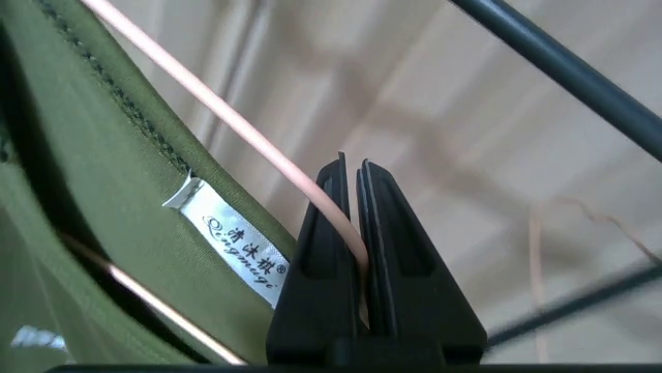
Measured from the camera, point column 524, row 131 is 48.8 cm away.
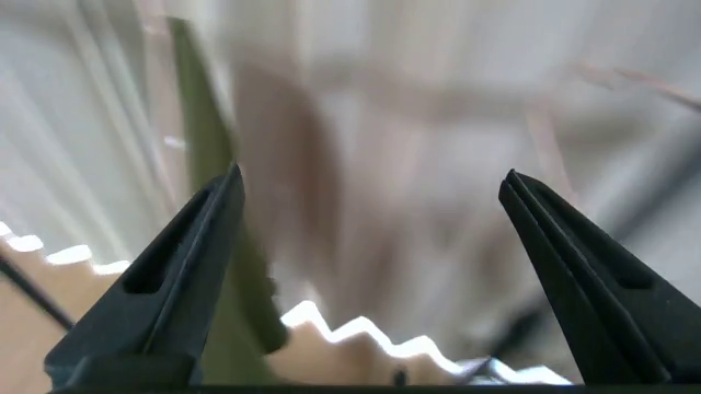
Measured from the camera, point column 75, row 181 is 63.7 cm away.
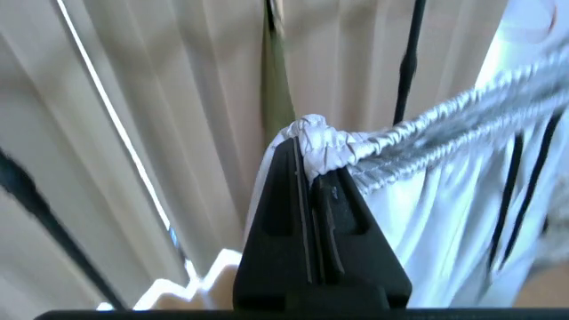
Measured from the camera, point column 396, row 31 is 81.2 cm away.
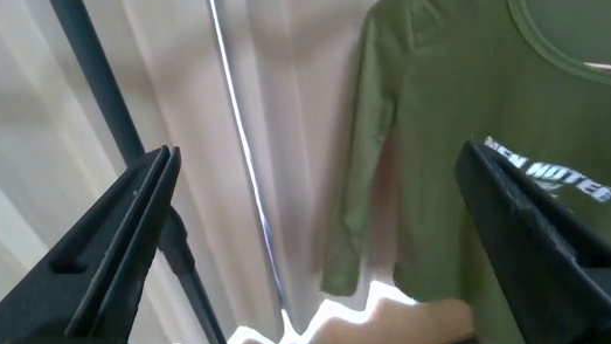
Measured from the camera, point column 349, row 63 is 56.4 cm away.
